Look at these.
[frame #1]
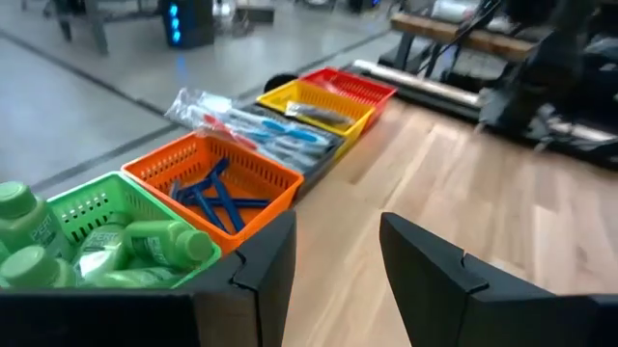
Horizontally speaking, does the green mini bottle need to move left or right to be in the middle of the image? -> Right
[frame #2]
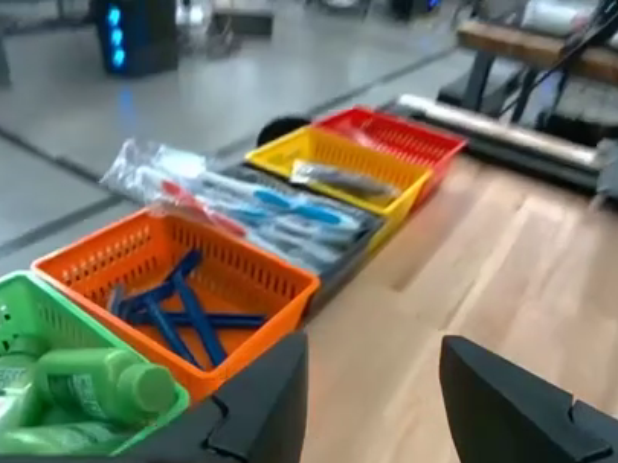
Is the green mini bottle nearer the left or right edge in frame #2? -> Left
